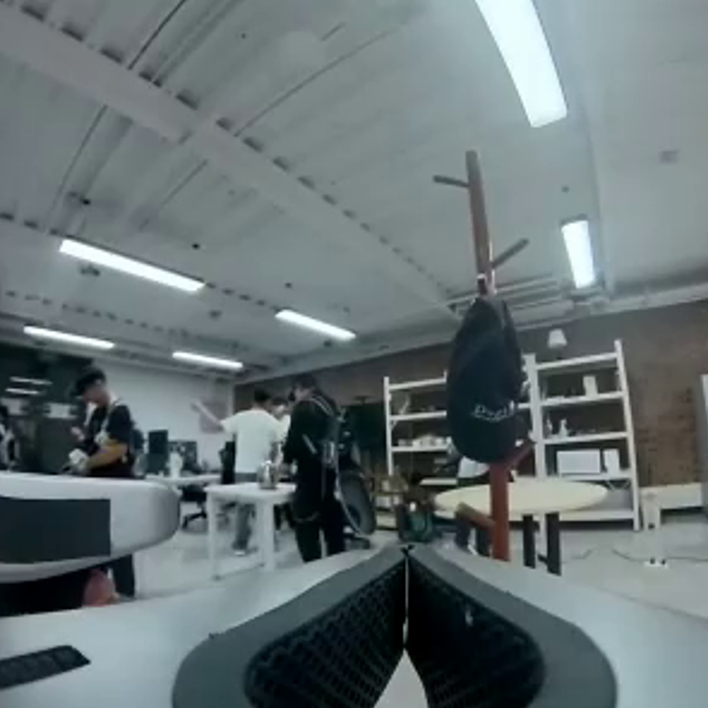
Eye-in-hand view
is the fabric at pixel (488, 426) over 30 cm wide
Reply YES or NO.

NO

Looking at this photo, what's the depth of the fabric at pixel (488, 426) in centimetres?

56.3

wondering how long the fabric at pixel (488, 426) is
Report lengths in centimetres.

27.2

